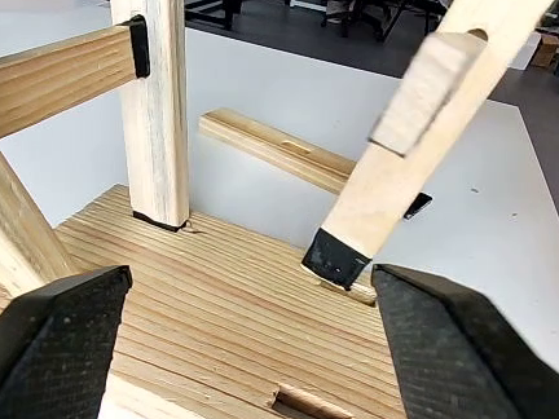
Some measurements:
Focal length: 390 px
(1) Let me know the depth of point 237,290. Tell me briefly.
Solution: It's about 9.0 inches away.
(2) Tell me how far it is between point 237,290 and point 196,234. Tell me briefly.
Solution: That's roughly 2.1 inches.
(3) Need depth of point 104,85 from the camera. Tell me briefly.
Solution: That's 7.3 inches.
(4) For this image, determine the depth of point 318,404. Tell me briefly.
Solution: I'd estimate 7.1 inches.
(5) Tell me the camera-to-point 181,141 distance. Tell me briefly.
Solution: The camera is 9.4 inches from point 181,141.
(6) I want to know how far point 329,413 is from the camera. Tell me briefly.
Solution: That's 7.1 inches.
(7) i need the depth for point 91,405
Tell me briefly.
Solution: Roughly 2.8 inches.
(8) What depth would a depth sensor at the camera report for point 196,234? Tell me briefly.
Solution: 10.3 inches, roughly.
